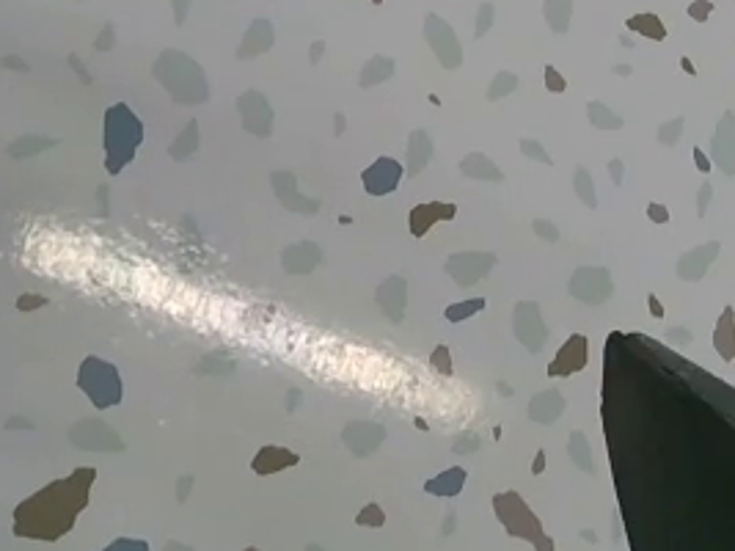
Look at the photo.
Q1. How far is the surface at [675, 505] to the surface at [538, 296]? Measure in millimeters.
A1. 265

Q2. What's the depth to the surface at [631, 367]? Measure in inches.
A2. 5

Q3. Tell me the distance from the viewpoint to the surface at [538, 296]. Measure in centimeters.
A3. 38

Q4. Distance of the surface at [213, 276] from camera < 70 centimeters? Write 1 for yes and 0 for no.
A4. 1

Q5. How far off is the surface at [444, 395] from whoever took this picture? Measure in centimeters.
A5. 36

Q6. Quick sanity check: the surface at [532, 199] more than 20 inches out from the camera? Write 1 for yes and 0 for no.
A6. 0

